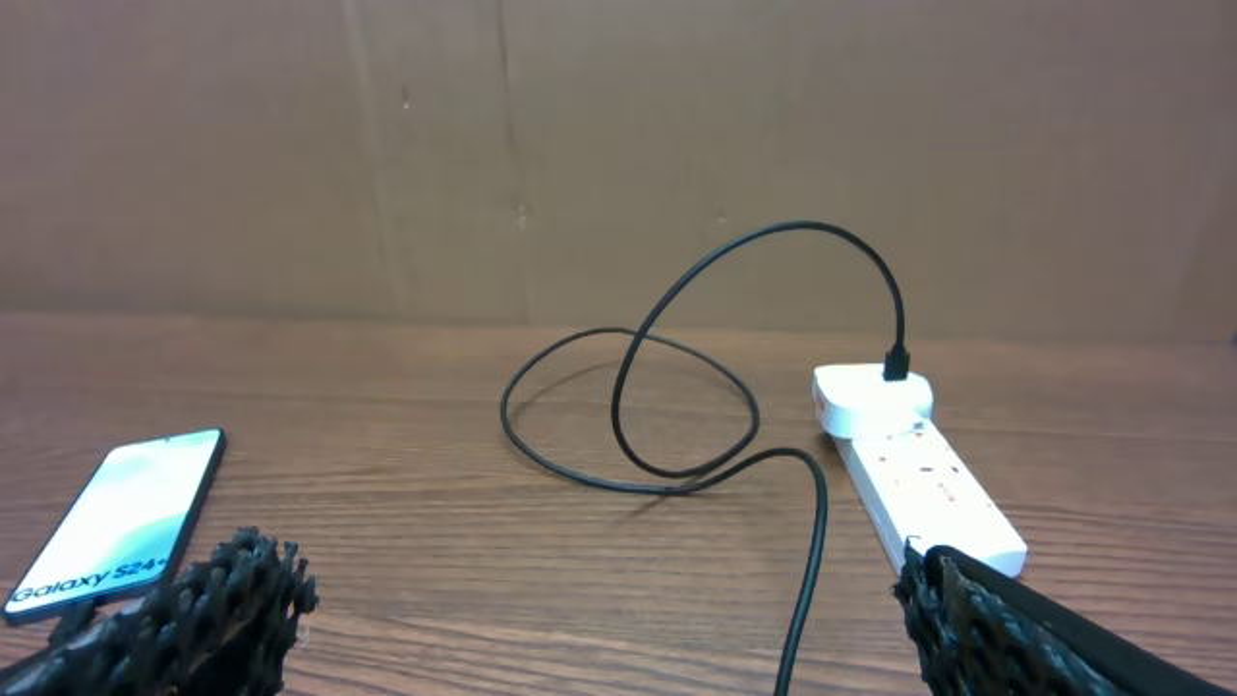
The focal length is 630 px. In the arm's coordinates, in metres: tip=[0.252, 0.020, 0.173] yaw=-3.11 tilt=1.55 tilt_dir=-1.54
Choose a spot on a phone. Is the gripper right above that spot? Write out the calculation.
Phone: at (113, 550)
Spot straight below the gripper: below the picture
Error right in the picture ≈ -0.291 m
Error up in the picture ≈ 0.196 m
Picture right, in the arm's axes = (cos(yaw), sin(yaw)) = (cos(-3.11), sin(-3.11)) = (-1.000, -0.032)
Picture up, in the arm's axes = (-sin(yaw), cos(yaw)) = (0.032, -1.000)
Move = error right · picture right + error up · picture up = -0.291 · (-1.000, -0.032) + 0.196 · (0.032, -1.000) = (0.297, -0.187) m
Target = tip + move = (0.252, 0.020) + (0.297, -0.187) = (0.549, -0.167) m
Length of the move = √(0.297² + (-0.187)²) = 0.351 m
Lined up (within 0.02 m)? 0.351 ≥ 0.02, so no
